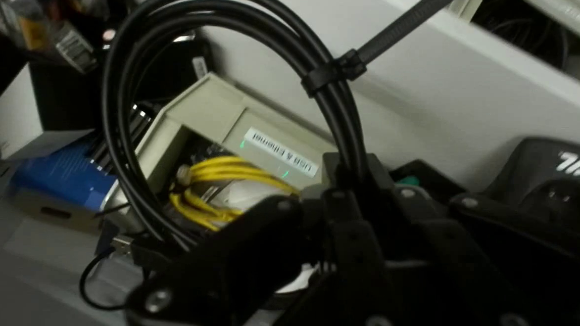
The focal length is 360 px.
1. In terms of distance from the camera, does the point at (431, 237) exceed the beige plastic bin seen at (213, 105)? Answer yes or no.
no
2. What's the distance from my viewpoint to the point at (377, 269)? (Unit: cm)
8.3 cm
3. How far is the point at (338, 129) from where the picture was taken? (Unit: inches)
5.9 in
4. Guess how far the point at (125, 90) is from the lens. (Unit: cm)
18.6 cm
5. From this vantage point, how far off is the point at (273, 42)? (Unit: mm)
153 mm
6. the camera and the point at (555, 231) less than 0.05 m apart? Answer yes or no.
no
